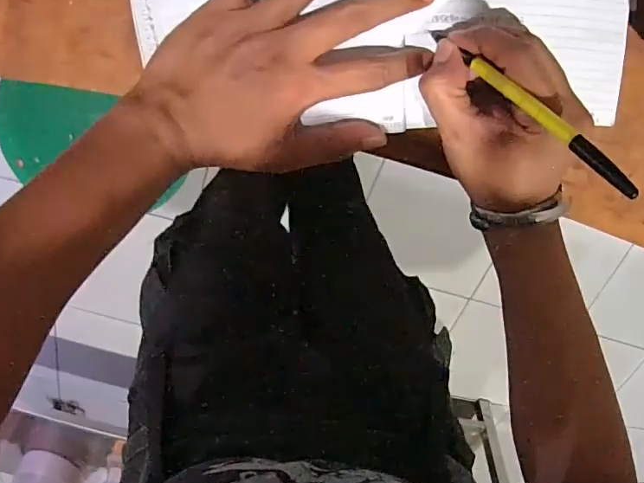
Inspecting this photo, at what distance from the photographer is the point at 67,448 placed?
131.6cm

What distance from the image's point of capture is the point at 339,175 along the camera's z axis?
2.772 ft

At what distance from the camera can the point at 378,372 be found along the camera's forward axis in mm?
529

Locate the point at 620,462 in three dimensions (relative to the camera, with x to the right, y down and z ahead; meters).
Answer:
(0.224, 0.161, 0.329)

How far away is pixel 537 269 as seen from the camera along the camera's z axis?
1.090ft

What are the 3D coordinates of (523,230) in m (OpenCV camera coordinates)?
(0.130, -0.009, 0.328)

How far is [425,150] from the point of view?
1.109ft

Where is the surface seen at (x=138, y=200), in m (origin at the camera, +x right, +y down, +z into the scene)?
(-0.101, -0.024, 0.282)

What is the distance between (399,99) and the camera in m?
0.326

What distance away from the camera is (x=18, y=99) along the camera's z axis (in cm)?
70.7

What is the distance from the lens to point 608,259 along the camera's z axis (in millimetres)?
1354

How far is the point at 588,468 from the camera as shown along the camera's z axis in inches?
13.08
